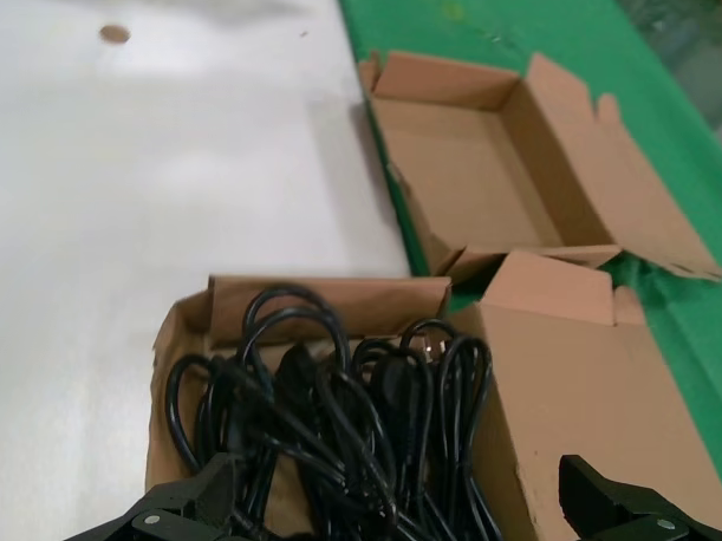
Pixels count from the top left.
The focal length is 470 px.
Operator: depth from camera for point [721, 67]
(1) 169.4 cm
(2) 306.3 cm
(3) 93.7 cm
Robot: 2
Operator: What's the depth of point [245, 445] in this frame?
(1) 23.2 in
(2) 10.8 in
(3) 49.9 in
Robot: 2
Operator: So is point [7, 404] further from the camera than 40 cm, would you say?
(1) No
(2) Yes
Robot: 1
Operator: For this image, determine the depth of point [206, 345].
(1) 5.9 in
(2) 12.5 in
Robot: 2
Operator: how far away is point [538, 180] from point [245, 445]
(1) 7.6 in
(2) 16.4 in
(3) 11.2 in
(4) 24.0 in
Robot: 2
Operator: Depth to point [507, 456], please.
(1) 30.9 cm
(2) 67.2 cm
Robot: 1
